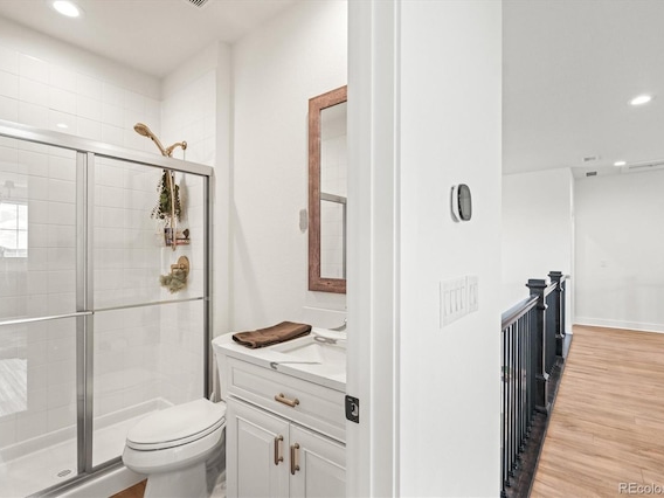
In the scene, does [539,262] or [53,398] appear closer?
[53,398]

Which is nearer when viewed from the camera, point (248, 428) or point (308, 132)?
point (248, 428)

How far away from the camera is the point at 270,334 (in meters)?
1.71

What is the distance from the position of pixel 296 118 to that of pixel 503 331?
1.52 metres

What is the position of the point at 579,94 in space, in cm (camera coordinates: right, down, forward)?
(197, -124, 299)

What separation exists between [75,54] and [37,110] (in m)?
0.48

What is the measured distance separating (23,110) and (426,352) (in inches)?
111

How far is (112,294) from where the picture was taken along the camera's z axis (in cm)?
226

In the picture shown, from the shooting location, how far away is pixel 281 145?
2.14 metres

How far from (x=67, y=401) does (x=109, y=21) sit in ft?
7.65

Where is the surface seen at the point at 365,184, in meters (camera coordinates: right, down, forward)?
(0.07, -0.13, 0.74)

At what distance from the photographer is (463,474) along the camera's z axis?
1.06 meters

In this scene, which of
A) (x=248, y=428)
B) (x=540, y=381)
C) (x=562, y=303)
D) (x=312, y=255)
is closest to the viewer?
(x=248, y=428)

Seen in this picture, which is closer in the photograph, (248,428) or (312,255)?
(248,428)

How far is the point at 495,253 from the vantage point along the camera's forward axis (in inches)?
51.7

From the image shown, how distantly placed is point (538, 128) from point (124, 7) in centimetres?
372

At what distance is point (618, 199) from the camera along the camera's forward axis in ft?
19.8

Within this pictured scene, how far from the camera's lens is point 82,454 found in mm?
1888

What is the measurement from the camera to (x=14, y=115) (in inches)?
87.5

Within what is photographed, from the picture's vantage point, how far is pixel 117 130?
8.92ft

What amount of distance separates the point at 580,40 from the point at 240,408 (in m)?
2.78

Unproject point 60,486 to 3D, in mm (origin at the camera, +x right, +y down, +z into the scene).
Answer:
(-1353, 1183, 1781)

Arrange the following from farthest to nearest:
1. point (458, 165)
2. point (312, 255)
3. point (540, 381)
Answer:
point (540, 381), point (312, 255), point (458, 165)
